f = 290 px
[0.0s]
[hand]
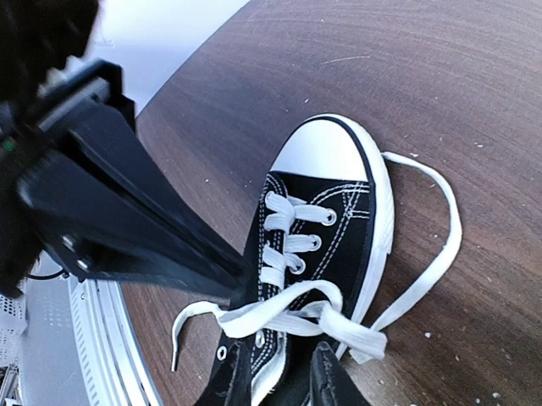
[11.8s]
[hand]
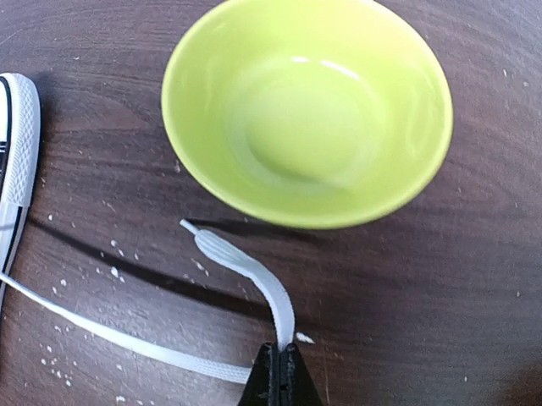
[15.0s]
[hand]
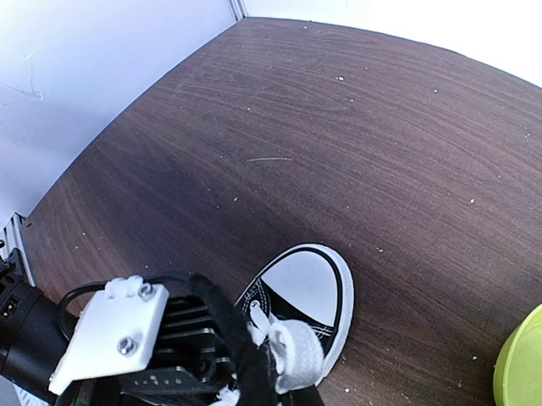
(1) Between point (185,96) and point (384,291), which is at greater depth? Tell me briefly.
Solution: Point (185,96).
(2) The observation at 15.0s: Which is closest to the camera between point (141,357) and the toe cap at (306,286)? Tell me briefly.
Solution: Going with point (141,357).
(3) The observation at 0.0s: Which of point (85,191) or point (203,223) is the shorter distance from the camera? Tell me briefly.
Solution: Looks like point (85,191).
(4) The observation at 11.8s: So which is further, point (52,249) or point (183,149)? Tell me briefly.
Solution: point (52,249)
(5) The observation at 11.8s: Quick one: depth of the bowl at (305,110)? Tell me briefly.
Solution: It's 5.5 inches away.
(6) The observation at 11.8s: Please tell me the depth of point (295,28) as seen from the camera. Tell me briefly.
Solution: I'd estimate 5.0 inches.
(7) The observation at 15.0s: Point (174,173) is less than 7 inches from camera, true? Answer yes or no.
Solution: No.
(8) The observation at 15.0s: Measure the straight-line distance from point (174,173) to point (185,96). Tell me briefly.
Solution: It comes to 7.0 inches.
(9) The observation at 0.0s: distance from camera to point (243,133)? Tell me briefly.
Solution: Around 11.4 inches.
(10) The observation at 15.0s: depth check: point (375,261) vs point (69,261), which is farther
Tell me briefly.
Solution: point (69,261)
